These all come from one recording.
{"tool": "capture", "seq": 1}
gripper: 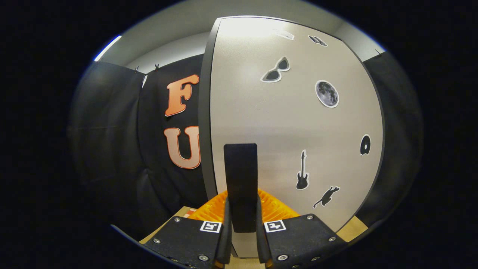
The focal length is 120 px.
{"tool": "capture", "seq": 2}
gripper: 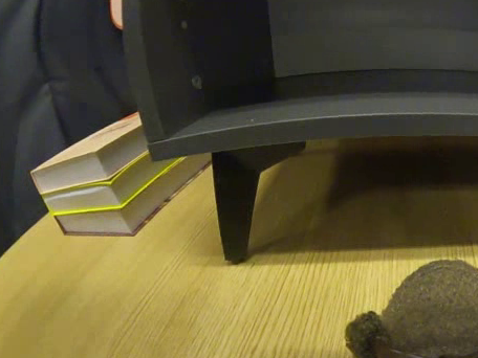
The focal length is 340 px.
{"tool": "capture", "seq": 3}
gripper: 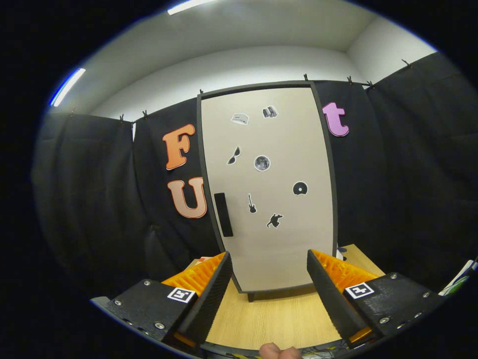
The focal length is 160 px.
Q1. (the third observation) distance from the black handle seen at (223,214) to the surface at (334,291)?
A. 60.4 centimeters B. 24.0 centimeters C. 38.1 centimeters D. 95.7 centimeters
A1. C. 38.1 centimeters

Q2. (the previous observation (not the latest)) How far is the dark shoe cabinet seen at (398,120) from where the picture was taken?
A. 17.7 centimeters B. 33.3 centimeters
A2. A. 17.7 centimeters

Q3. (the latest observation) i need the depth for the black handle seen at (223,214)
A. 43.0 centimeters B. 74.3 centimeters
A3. A. 43.0 centimeters

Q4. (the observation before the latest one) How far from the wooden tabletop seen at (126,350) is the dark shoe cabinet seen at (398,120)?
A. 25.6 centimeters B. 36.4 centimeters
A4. A. 25.6 centimeters

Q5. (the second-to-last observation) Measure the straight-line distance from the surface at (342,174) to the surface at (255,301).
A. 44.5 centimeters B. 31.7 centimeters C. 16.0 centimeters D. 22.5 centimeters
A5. D. 22.5 centimeters

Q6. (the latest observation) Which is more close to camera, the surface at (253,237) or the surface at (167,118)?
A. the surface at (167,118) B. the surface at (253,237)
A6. B. the surface at (253,237)

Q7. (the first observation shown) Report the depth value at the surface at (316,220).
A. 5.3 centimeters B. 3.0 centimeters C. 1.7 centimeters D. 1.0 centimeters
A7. A. 5.3 centimeters

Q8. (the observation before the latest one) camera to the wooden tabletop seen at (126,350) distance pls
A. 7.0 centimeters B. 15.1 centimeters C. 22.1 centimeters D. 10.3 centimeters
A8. C. 22.1 centimeters

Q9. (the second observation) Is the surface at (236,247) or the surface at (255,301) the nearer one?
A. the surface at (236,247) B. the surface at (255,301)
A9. B. the surface at (255,301)

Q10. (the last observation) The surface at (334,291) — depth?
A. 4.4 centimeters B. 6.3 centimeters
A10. B. 6.3 centimeters

